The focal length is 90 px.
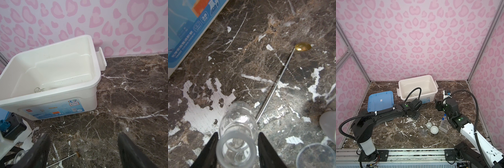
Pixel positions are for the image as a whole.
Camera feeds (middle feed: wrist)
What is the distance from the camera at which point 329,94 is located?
0.538 feet

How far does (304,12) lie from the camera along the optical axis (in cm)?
15.0

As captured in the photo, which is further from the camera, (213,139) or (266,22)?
(266,22)

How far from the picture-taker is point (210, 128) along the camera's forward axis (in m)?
0.153

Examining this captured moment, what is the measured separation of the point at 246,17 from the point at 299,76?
11.8 cm

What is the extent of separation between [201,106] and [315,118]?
187mm

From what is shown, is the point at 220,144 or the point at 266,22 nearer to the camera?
the point at 220,144

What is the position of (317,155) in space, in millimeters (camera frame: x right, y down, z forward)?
(104, 109, 172)

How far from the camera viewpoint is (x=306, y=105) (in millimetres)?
163

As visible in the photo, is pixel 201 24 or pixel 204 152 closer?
pixel 204 152

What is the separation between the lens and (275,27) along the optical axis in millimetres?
149

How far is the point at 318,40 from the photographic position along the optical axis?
0.511 ft

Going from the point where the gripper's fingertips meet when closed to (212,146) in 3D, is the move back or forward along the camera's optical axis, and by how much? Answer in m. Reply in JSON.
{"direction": "back", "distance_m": 0.022}

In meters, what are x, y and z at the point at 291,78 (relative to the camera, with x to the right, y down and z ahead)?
(0.059, -0.008, 0.157)

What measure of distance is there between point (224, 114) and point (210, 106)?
2.6 centimetres

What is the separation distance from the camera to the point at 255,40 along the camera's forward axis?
0.148 meters

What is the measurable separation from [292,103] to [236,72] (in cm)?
10.1

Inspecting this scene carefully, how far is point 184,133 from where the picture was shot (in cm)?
15.1

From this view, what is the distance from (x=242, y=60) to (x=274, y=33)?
6.1 centimetres

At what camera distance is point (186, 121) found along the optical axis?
14.9 cm

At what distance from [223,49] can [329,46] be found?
0.518ft

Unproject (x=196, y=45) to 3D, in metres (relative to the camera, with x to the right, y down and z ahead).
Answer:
(-0.090, -0.058, 0.141)

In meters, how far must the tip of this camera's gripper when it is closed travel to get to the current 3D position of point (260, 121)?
0.072

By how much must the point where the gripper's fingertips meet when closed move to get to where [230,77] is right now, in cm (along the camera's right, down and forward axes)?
(-2.0, -6.1, 5.6)

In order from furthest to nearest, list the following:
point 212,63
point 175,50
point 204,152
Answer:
point 212,63
point 175,50
point 204,152

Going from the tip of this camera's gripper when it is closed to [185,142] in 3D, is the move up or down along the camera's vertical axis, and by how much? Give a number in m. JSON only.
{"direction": "down", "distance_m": 0.047}

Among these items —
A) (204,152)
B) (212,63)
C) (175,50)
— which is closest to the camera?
(204,152)
